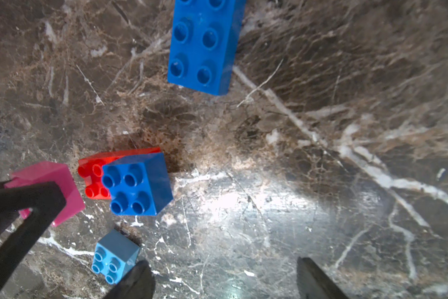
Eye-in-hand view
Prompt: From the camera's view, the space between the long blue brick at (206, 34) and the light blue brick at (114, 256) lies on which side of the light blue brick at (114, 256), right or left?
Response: Right.

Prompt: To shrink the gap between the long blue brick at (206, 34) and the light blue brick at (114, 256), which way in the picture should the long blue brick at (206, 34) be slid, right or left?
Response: Left.

